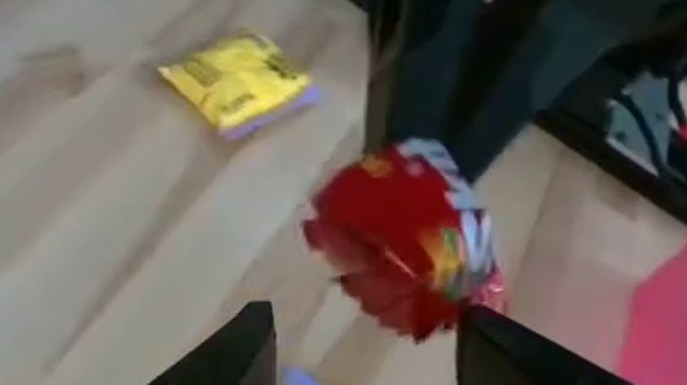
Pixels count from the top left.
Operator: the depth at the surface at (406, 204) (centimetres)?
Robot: 10.8 centimetres
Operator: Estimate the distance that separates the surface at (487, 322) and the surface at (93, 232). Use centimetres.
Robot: 24.5 centimetres
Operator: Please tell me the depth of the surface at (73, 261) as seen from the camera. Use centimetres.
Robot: 28.2 centimetres
